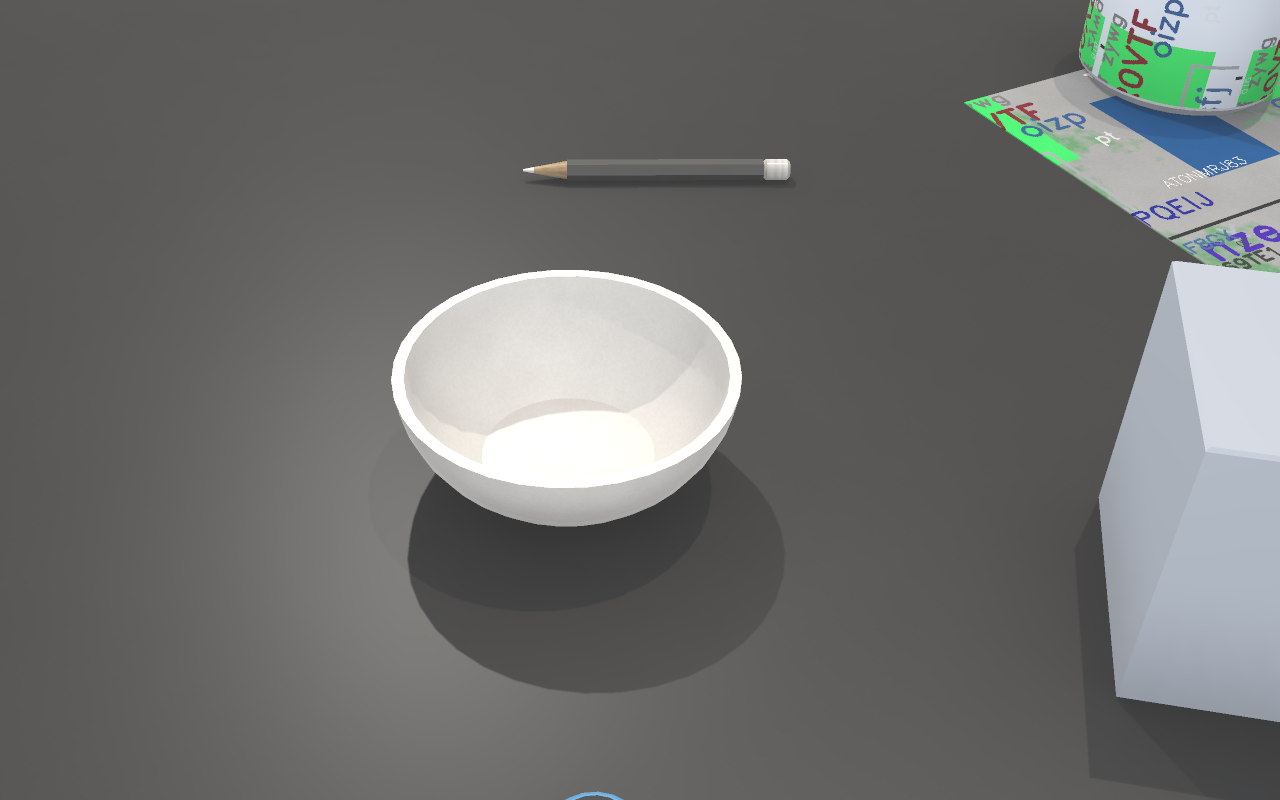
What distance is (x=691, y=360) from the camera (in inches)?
15.07

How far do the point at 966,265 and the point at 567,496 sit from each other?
7.35 inches

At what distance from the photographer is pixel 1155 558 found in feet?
1.002

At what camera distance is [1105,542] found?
1.175 feet

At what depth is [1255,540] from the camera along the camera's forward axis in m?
0.289

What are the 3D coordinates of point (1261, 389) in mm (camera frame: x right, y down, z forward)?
(125, -2, 291)

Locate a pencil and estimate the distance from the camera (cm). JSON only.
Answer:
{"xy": [666, 169], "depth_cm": 48.8}

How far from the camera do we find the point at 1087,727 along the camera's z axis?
0.318m

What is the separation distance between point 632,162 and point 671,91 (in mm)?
66

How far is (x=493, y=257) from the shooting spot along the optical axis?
1.490ft

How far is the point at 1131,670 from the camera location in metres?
0.318

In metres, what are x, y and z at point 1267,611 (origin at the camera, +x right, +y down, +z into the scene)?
(0.130, 0.044, 0.300)

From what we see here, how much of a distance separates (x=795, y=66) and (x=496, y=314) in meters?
0.224

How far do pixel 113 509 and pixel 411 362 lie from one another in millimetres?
83

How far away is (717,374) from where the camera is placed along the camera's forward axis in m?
0.371

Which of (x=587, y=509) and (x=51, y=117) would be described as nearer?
(x=587, y=509)

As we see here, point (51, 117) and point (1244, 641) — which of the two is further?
point (51, 117)
